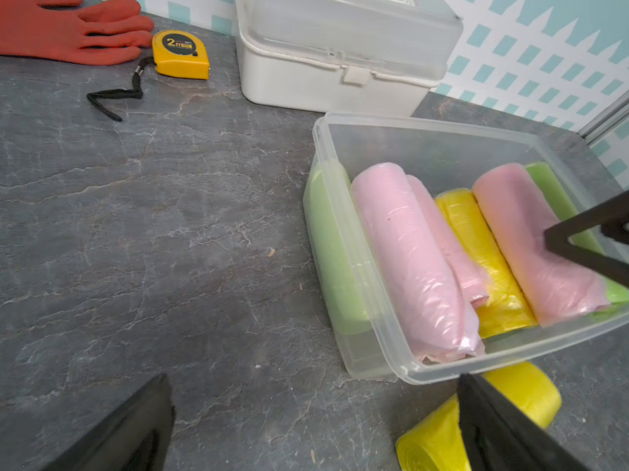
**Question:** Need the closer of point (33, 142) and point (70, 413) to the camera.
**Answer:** That would be point (70, 413).

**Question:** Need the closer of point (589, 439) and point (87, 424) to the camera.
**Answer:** That would be point (87, 424).

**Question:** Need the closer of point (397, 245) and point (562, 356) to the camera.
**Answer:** That would be point (397, 245).

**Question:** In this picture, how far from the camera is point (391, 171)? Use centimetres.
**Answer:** Estimated at 22.7 centimeters.

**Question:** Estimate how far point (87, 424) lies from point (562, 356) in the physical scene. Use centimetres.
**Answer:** Just about 42.1 centimeters.

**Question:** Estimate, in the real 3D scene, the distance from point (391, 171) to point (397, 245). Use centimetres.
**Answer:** Approximately 5.9 centimeters.

